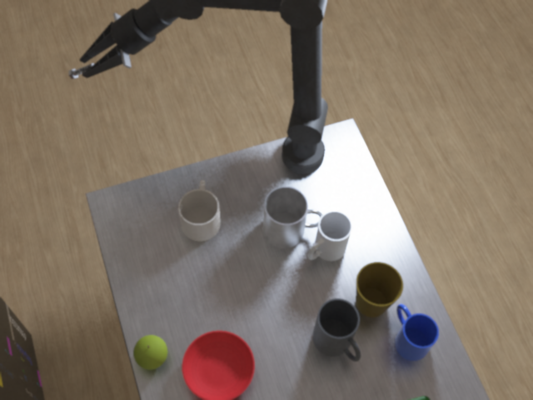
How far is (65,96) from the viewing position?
259.8 centimetres

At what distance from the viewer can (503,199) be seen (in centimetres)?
244.6

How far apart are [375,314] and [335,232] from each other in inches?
7.99

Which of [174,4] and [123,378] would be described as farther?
[123,378]

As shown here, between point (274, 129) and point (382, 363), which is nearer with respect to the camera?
point (382, 363)

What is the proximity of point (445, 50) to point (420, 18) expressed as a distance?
0.567 ft

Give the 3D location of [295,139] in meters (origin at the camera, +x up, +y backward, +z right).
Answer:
(0.126, -1.532, 0.060)

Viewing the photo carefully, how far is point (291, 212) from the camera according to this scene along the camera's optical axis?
5.180ft

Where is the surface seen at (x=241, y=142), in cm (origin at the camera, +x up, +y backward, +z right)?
(20.0, -252.6, -8.8)

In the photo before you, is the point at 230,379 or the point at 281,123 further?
the point at 281,123

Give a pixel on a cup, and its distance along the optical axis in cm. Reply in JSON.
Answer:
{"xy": [377, 288], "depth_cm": 150.0}

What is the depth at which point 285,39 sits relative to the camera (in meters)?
2.749

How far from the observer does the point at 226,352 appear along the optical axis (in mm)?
1432

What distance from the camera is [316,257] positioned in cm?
151.0

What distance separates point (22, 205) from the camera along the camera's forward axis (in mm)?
2386

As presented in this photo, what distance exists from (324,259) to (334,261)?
0.021 m

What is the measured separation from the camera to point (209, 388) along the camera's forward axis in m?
1.396

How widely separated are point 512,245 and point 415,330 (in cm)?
103.5
